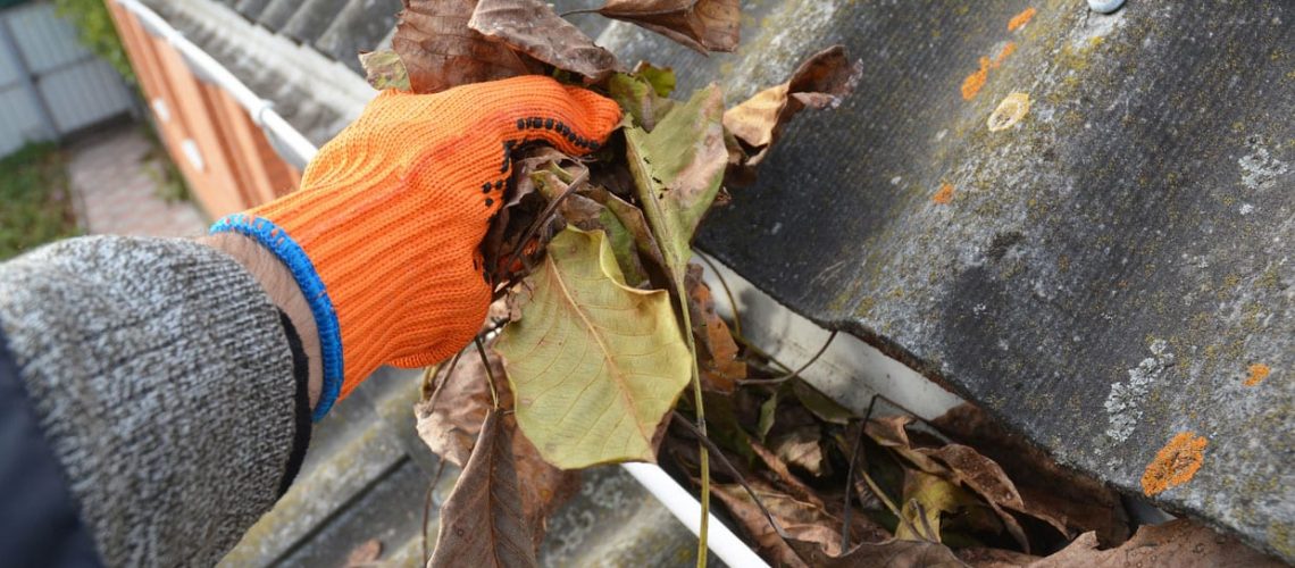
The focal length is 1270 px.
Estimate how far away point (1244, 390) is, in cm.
51.2
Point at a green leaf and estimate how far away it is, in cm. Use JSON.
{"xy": [591, 357], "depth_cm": 55.4}
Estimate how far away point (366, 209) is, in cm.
58.1
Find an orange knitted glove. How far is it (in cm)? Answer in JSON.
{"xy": [414, 219], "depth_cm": 59.8}
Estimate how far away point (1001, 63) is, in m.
0.639
